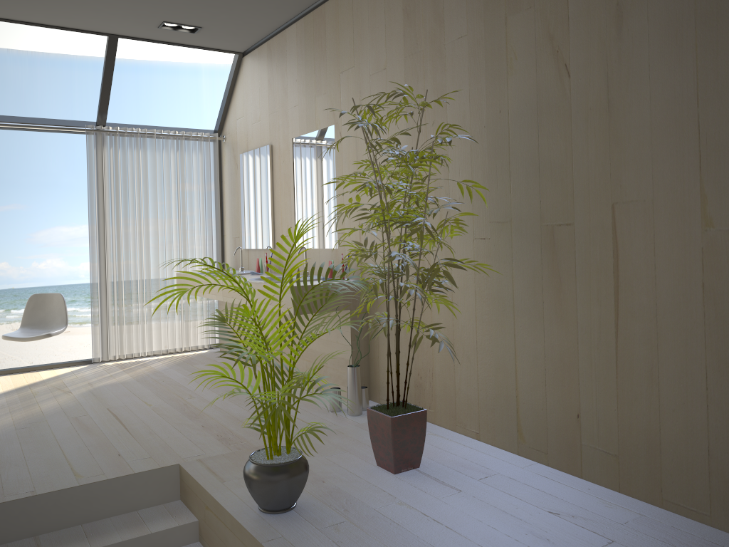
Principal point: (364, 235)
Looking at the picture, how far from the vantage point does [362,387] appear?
12.8 feet

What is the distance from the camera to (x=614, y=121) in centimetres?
252

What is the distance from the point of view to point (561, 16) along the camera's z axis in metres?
2.73

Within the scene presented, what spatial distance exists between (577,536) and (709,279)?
1.01 m

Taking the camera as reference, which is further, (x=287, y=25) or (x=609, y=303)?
(x=287, y=25)

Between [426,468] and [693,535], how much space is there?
1101 mm

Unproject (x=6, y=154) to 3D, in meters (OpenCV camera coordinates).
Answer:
(-8.08, -1.83, 14.20)

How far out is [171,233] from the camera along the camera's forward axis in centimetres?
586

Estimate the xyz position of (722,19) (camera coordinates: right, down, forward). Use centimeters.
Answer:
(123, -74, 216)

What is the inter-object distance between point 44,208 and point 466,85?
45.3ft

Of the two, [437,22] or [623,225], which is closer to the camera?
[623,225]

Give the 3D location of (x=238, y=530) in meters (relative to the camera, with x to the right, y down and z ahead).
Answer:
(-0.47, 1.11, 2.38)

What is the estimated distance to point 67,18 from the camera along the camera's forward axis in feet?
15.4

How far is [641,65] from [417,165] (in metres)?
0.94

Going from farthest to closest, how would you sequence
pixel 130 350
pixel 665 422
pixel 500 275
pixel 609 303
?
pixel 130 350 > pixel 500 275 > pixel 609 303 > pixel 665 422

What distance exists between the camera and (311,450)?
315 cm

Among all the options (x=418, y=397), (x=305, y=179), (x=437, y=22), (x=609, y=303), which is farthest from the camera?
(x=305, y=179)

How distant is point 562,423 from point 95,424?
264 centimetres

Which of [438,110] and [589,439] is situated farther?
[438,110]

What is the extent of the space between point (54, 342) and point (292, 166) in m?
12.1

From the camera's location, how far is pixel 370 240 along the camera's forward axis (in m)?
4.03

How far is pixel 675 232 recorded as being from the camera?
2318 millimetres

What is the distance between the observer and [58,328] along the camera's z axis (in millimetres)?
5015
